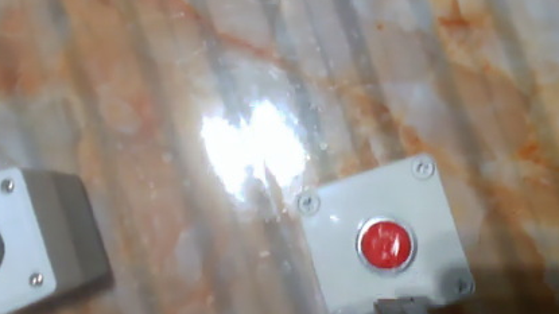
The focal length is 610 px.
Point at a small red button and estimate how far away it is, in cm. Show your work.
Location: (384, 241)
Edge pixels: (375, 222), (397, 267)
Apparent size = √((397 - 375)² + (267 - 222)²) = 50 px
Physical size ≈ 2.4 cm
Depth = focal length × physical size / apparent size = 610 × 2.4 / 50 = 29.3 cm
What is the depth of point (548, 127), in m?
0.39
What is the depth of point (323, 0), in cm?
39.9
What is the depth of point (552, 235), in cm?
38.2
